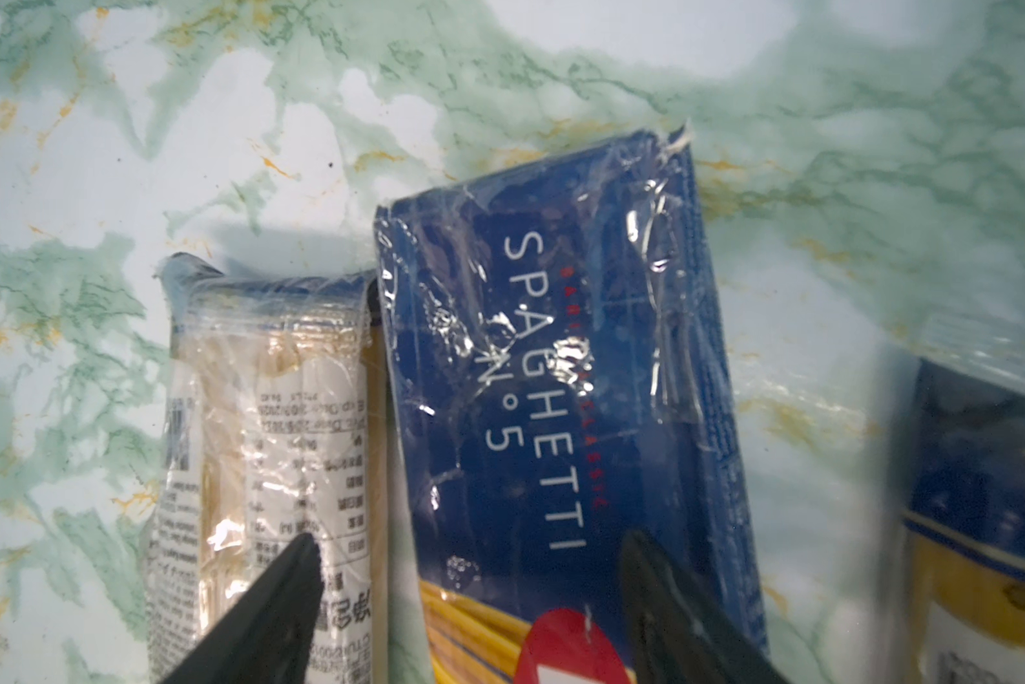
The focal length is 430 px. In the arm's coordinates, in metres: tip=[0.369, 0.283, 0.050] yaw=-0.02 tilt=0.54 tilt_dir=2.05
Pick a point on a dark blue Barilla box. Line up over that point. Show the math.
Dark blue Barilla box: pixel (553, 333)
Where the gripper would land: (469, 541)
Offset right in the picture ≈ 0.020 m
Offset up in the picture ≈ 0.045 m
Picture right, in the arm's axes = (cos(yaw), sin(yaw)) = (cos(-0.02), sin(-0.02)) = (1.000, -0.020)
Picture up, in the arm's axes = (-sin(yaw), cos(yaw)) = (0.020, 1.000)
Move = offset right × picture right + offset up × picture up = 0.020 × (1.000, -0.020) + 0.045 × (0.020, 1.000) = (0.021, 0.045) m
New position = tip + move = (0.369, 0.283) + (0.021, 0.045) = (0.390, 0.328) m
Length of the move = √(0.021² + 0.045²) = 0.050 m
Lined up already (within 0.02 m)? 0.050 ≥ 0.02, so no
